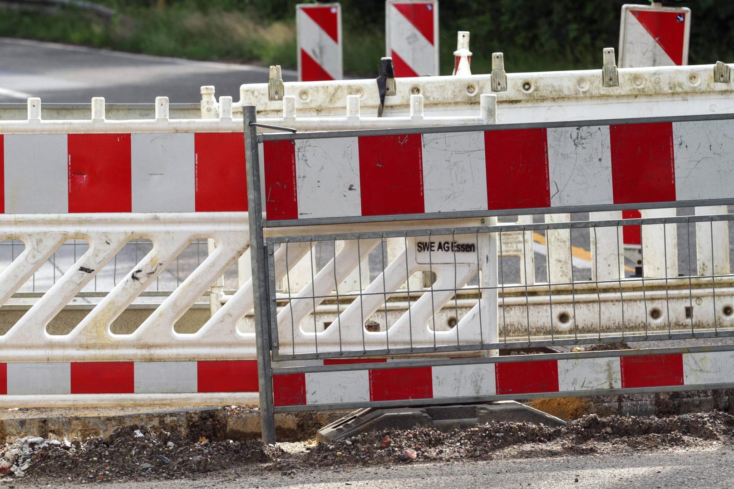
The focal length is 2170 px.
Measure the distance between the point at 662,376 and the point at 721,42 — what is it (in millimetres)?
30911

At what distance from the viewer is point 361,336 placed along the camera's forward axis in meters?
8.38

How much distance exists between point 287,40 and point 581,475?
3652cm

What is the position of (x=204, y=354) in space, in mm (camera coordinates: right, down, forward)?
(-638, 434, 8523)

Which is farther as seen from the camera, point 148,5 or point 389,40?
point 148,5

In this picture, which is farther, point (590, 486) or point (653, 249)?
point (653, 249)

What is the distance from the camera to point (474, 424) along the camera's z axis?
837 centimetres

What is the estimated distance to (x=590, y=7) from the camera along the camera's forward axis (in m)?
39.6

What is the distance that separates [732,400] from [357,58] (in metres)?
31.1

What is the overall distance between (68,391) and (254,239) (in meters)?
1.07

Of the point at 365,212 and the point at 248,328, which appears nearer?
the point at 365,212

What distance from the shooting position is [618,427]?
829 centimetres

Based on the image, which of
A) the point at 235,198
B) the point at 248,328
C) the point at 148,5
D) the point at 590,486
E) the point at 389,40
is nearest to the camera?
the point at 590,486

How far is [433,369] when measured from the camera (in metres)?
8.22

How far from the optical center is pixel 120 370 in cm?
854

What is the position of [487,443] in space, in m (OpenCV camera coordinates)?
(0.45, 0.74, 8.08)

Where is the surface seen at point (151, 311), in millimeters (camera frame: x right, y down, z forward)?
(-1035, 321, 10414)

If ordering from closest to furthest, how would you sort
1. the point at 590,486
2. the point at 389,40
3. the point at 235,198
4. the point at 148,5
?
the point at 590,486 < the point at 235,198 < the point at 389,40 < the point at 148,5

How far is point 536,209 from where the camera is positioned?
26.7ft

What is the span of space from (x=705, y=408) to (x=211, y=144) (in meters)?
2.56

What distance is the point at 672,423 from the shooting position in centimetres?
834

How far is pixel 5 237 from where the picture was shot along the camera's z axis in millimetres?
8359

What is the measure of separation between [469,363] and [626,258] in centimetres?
518
